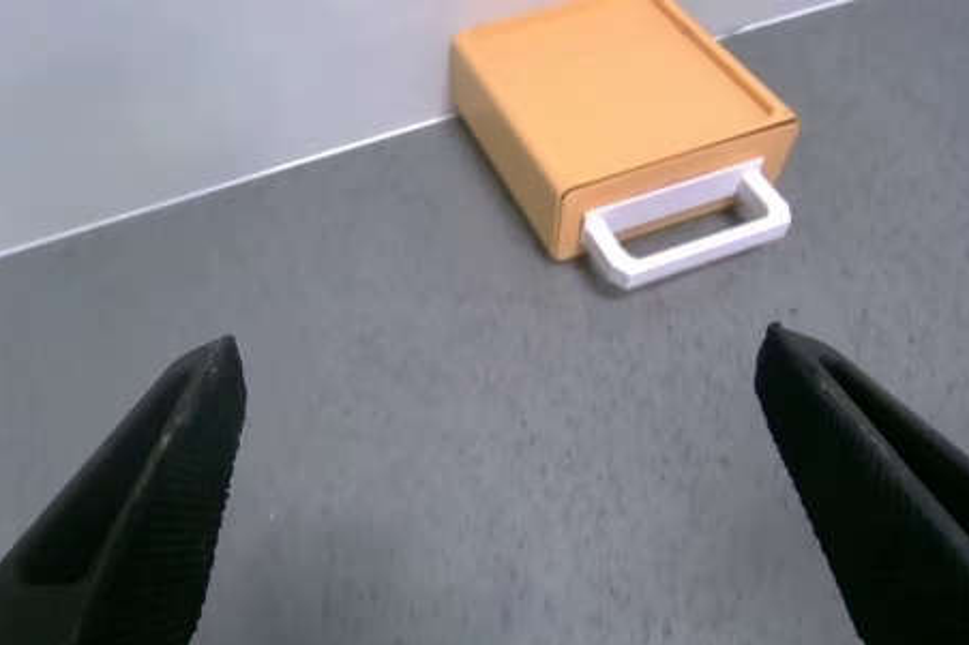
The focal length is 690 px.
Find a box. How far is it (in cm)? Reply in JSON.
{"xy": [614, 108], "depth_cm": 53.1}
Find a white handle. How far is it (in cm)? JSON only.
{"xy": [732, 183], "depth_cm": 52.6}
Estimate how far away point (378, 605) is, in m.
0.411
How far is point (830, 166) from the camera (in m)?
0.586
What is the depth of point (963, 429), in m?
0.449
